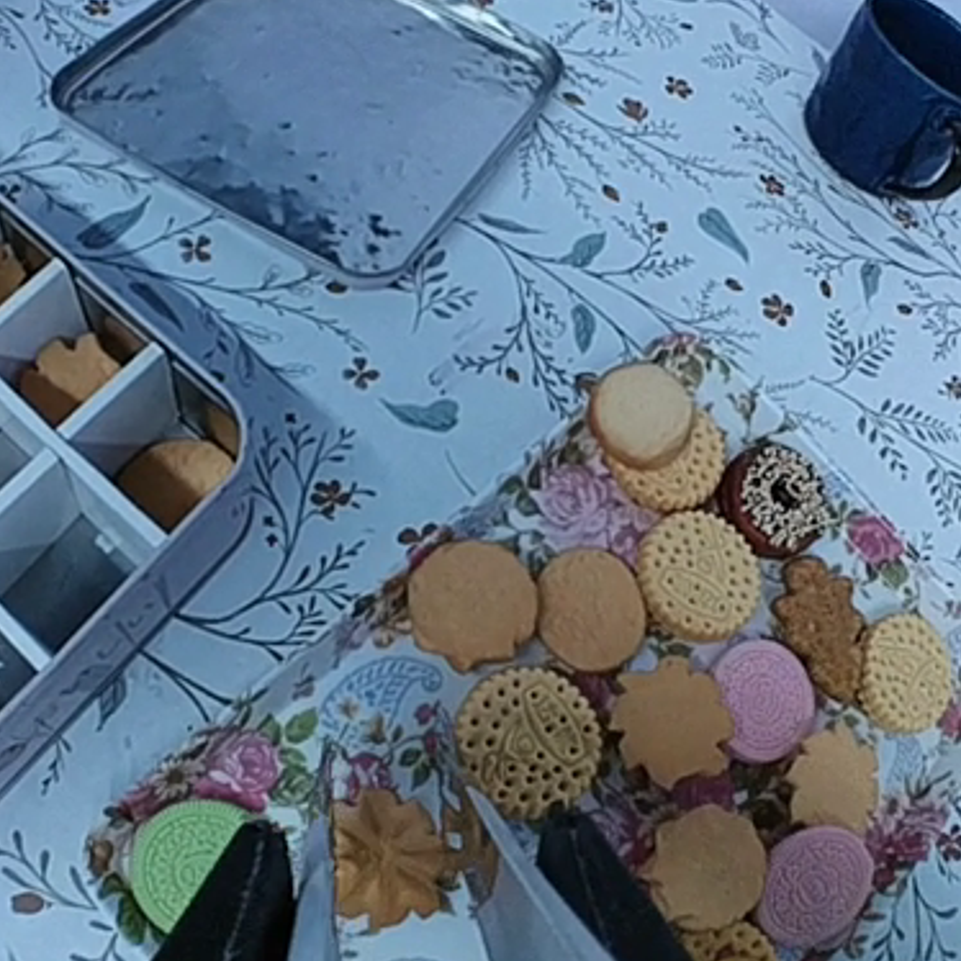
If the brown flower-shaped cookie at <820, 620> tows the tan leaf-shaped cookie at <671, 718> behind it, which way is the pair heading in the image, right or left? right
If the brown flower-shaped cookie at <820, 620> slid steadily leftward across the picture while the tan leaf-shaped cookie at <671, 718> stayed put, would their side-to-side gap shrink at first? yes
